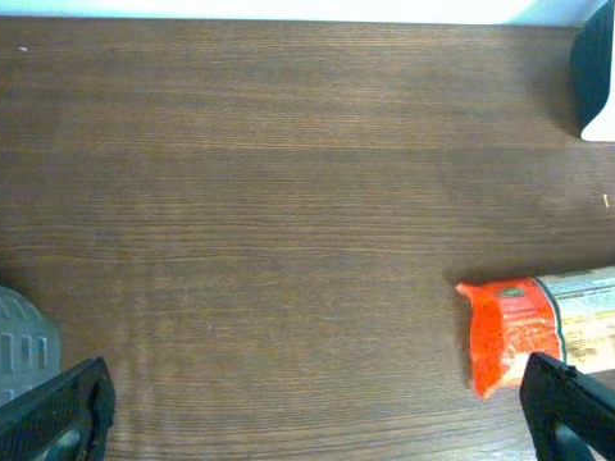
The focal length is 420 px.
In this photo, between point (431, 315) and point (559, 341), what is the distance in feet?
0.34

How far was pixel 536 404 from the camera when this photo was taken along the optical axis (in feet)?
0.29

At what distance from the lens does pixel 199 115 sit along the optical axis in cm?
40.7

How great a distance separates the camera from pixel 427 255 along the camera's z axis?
0.38 meters

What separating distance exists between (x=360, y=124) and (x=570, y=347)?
0.27m

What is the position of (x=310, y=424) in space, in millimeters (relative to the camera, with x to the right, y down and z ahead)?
(3, 159, 340)

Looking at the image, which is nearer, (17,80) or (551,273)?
(551,273)

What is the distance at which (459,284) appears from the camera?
1.225ft

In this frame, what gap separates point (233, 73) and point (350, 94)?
119 millimetres

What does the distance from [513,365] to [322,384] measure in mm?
155

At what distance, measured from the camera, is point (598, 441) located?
0.224 ft

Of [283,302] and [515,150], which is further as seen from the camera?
[515,150]

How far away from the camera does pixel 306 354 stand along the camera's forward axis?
35.4 cm

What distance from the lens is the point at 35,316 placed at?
323 millimetres

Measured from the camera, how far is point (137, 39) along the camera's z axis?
42.6 cm

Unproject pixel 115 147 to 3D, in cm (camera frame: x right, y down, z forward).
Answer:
(-17.9, -7.8, 39.5)

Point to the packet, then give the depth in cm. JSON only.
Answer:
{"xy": [563, 332], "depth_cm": 32.8}

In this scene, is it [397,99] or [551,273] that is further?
[397,99]
